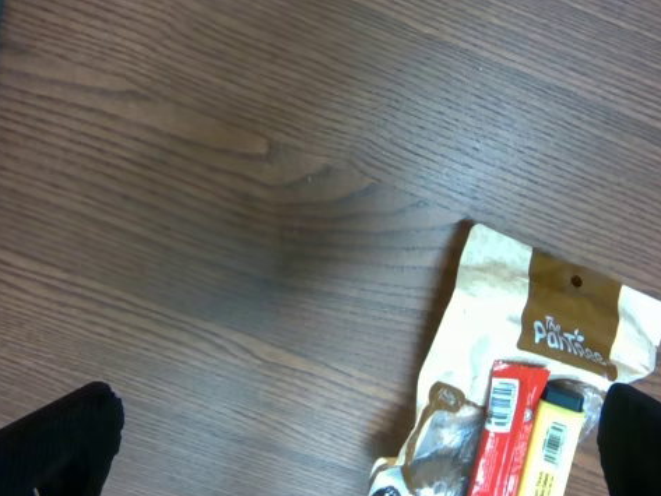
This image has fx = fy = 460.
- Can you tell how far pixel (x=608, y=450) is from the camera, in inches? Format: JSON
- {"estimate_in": 3.3}
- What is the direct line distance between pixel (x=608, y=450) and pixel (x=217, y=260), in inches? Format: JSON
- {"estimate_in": 9.5}
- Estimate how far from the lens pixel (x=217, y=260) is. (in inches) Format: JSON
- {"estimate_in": 11.4}
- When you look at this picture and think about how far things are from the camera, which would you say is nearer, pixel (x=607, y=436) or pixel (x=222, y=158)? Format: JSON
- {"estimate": "pixel (x=607, y=436)"}
